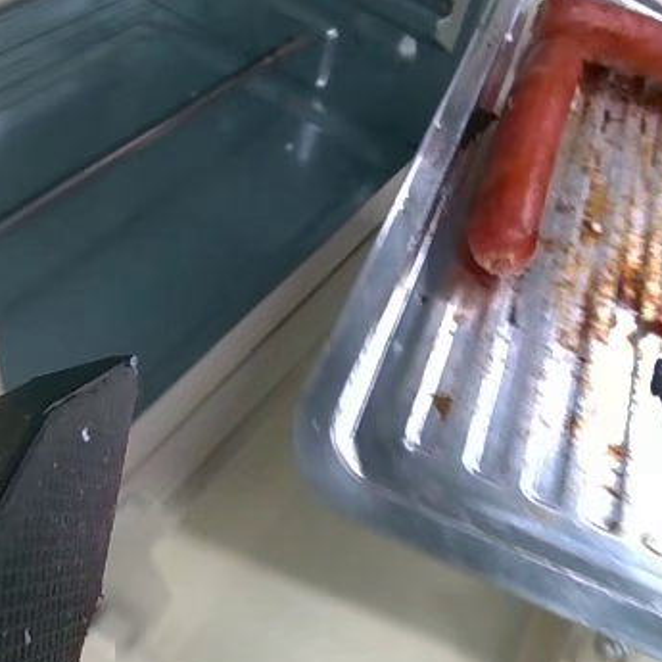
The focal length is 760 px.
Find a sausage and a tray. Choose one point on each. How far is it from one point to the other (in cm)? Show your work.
Sausage: pixel (507, 210), depth ≈ 19.0 cm
Tray: pixel (480, 421), depth ≈ 16.7 cm
Offset across the image ≈ 5.1 cm
Depth offset = 19.0 - 16.7 = 2.3 cm
Total distance = sqrt(offset across the image^2 + depth offset^2) = sqrt(5.1^2 + 2.3^2) = 5.6 cm
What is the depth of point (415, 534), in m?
0.145
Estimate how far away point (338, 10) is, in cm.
32.2
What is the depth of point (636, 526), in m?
0.160
